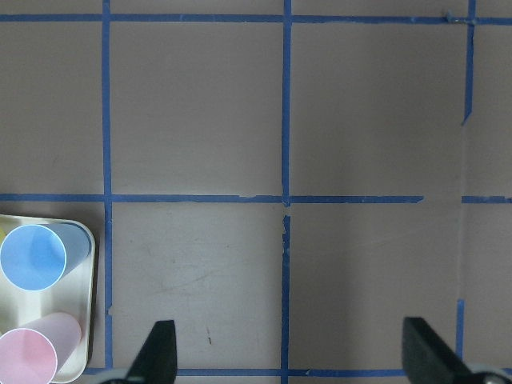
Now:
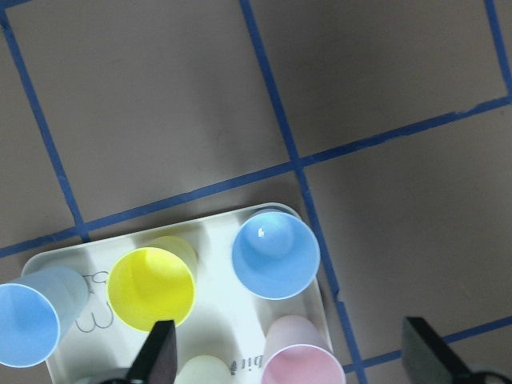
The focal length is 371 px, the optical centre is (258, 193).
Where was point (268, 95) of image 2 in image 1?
[101, 140]
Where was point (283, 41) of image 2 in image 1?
[124, 105]
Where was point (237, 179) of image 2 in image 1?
[58, 195]
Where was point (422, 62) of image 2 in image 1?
[222, 151]
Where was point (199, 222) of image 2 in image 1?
[18, 218]
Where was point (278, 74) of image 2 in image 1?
[113, 128]
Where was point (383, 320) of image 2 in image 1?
[142, 342]
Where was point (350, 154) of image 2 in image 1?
[151, 203]
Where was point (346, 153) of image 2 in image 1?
[147, 201]
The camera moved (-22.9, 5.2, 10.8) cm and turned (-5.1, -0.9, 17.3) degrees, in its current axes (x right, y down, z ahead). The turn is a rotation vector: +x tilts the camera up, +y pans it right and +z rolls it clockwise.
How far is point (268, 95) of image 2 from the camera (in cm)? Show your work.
In image 1: (101, 140)
Lens distortion: small
Corrected for the turn = (101, 140) rotated by (5.1, 0.9, -17.3) degrees = (92, 156)
Shift in x = 92 - 268 = -176 px
Pixels from centre = 92 - 258 = -166 px
Depth = (focal length · move right - pixels from centre · move ahead) / shift = (371 · (-22.9) - (-166) · 10.8) / (-176) = (-8495.9 - (-1792.8)) / (-176) = -6703.1 / (-176) = 38.1 cm
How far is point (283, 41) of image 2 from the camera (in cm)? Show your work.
In image 1: (124, 105)
Lens distortion: small
Corrected for the turn = (124, 105) rotated by (5.1, 0.9, -17.3) degrees = (103, 115)
Shift in x = 103 - 283 = -180 px
Pixels from centre = 103 - 258 = -155 px
Depth = (focal length · move right - pixels from centre · move ahead) / shift = (371 · (-22.9) - (-155) · 10.8) / (-180) = (-8495.9 - (-1674)) / (-180) = -6821.9 / (-180) = 37.9 cm
